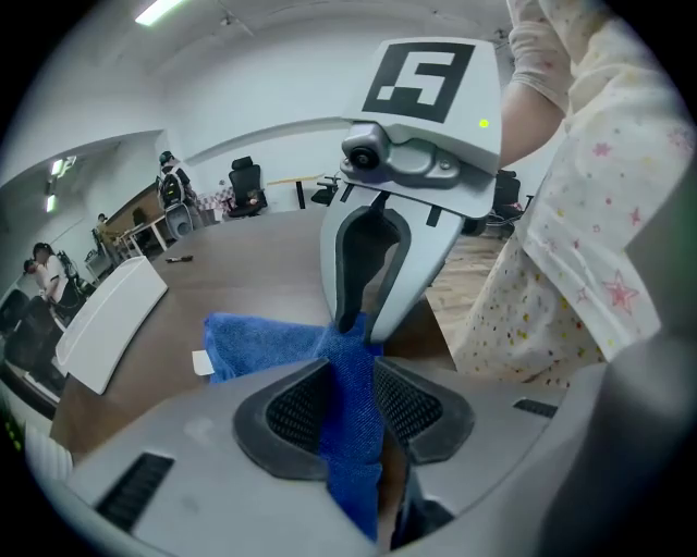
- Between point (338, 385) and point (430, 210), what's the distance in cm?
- Straight line: 12.7 cm.
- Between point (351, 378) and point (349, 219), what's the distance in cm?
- Straight line: 11.2 cm.
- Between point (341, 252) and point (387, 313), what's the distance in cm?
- Straight line: 5.9 cm.
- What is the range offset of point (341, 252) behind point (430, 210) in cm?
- Around 2.6 cm deeper.
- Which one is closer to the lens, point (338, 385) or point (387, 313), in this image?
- Point (338, 385) is closest.
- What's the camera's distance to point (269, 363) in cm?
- Roughly 13.5 cm.
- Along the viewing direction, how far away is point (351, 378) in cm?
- 8.7 cm from the camera.
